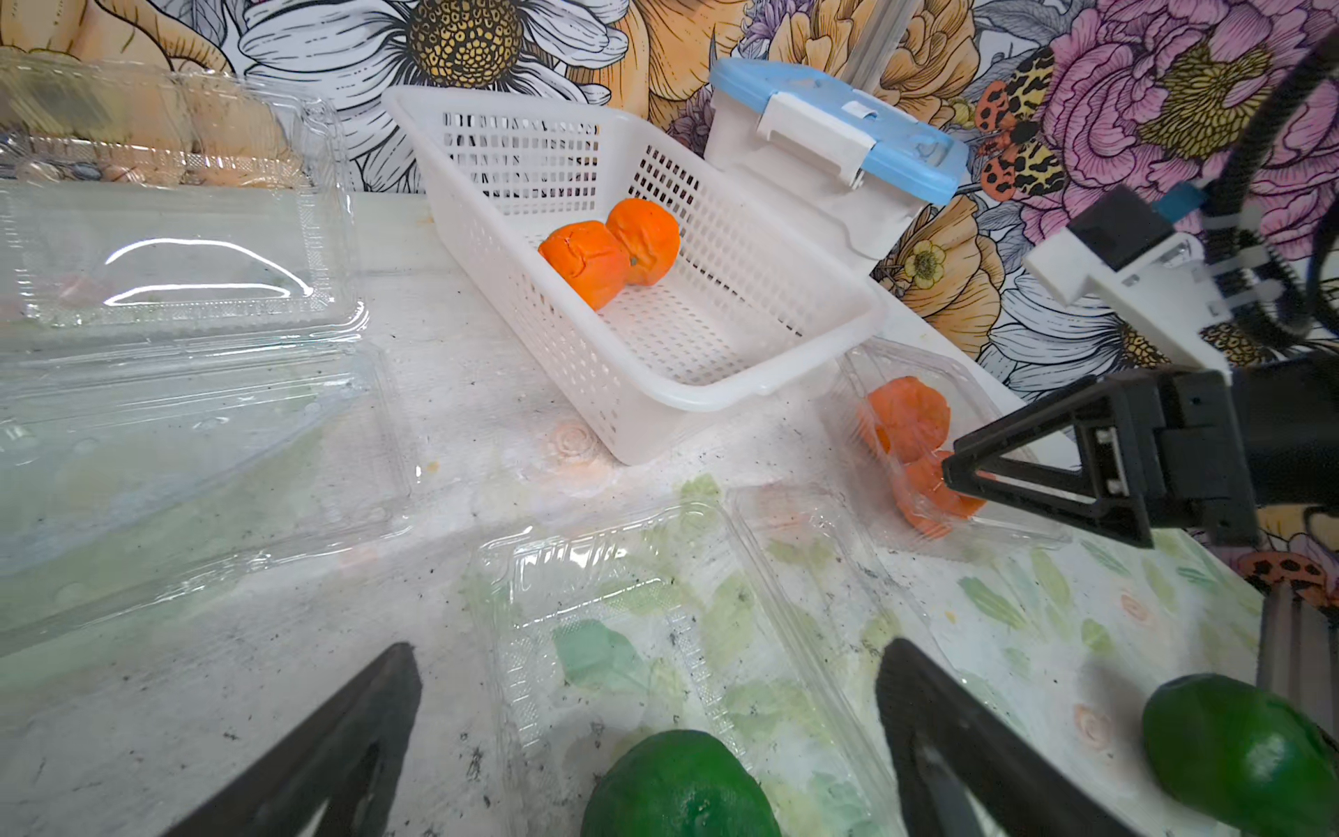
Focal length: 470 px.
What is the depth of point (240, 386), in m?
0.258
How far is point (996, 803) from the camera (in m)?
0.065
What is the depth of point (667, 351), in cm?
39.6
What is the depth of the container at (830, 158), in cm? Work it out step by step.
Actual size ≈ 21.0 cm
Opposite edges: (712, 104), (919, 212)
Size in pixels = √((919 − 712)² + (212 − 104)²) = 233 px
Depth = focal length × actual size / size in pixels = 470 × 21.0 / 233 = 42.4 cm
